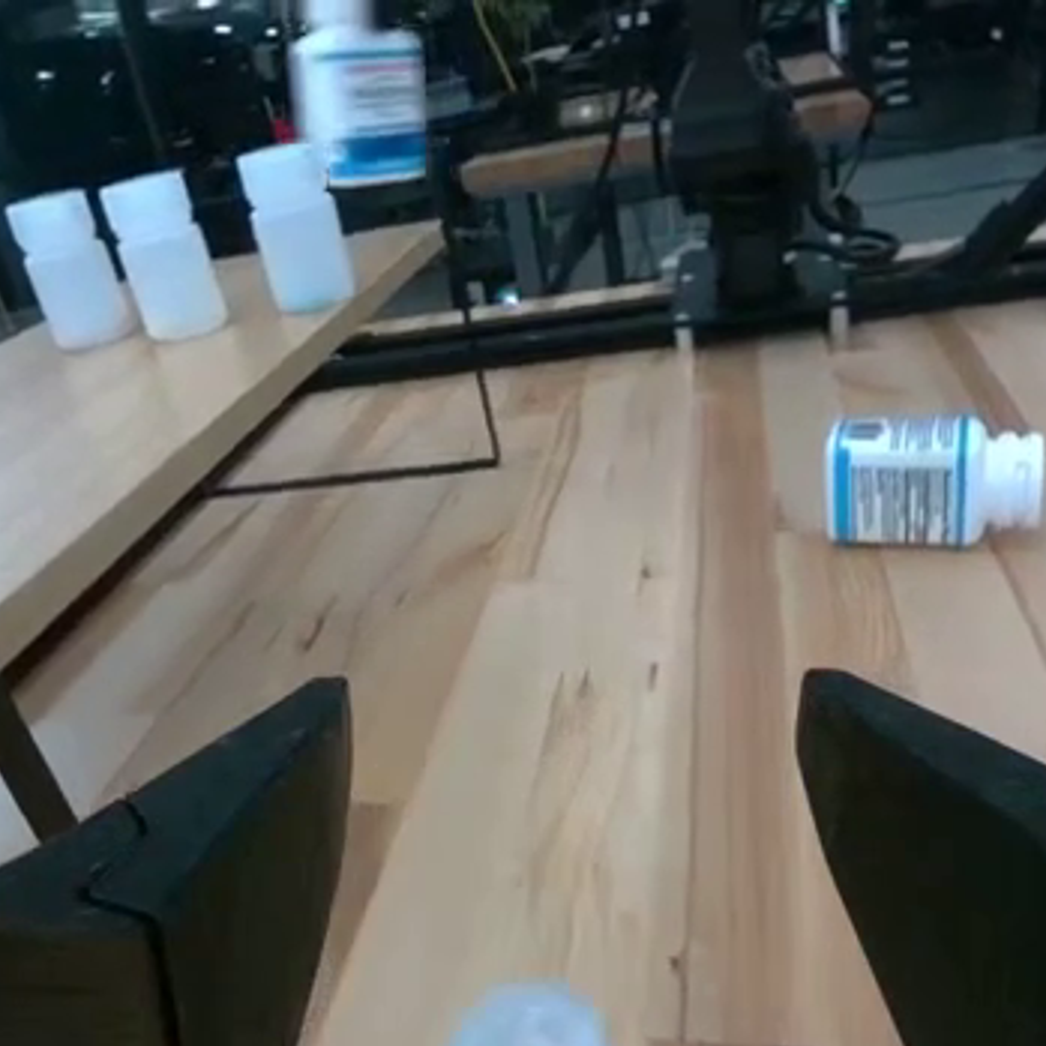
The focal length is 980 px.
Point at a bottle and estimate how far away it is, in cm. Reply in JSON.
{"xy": [930, 481], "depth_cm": 39.9}
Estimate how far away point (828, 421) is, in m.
0.549
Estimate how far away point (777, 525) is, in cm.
46.0
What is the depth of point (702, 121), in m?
0.634
